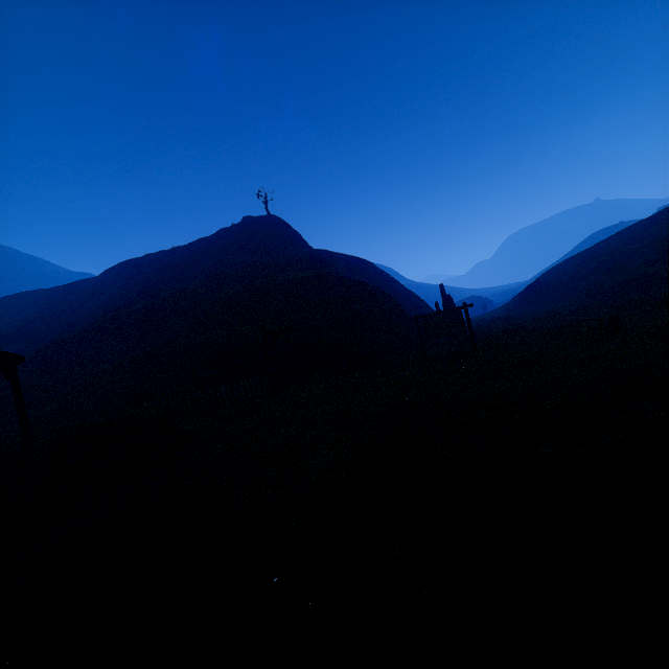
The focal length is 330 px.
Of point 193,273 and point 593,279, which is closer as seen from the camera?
point 593,279

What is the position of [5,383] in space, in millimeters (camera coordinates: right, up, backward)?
(-22344, -3304, -22734)

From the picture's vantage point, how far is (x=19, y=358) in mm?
9844

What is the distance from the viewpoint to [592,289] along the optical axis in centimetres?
2878

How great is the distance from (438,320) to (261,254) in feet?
95.1

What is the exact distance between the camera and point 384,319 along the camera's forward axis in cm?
2192

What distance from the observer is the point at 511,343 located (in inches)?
577

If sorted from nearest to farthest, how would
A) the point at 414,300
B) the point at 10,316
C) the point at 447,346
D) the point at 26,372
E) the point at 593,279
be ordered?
the point at 447,346 < the point at 26,372 < the point at 593,279 < the point at 414,300 < the point at 10,316

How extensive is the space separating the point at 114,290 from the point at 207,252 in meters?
14.5

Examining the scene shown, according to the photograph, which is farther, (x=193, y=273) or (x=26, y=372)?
(x=193, y=273)

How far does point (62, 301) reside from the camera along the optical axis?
48906 millimetres

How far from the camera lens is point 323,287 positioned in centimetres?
2372

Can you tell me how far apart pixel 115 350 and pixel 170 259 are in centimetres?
2209

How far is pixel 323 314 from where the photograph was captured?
66.1 feet

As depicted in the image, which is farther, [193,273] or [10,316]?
[10,316]

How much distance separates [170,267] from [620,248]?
51.9m

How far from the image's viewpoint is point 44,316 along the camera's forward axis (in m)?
43.7

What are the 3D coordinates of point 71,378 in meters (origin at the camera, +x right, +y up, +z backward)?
(-17.29, -2.92, -22.00)

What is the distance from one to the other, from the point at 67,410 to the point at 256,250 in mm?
27586

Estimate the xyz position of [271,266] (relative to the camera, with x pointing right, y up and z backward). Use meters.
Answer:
(-6.08, 6.58, -32.16)

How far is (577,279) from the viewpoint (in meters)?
35.1

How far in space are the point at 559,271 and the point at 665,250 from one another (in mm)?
21999

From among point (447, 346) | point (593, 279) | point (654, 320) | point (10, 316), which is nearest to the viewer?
point (654, 320)
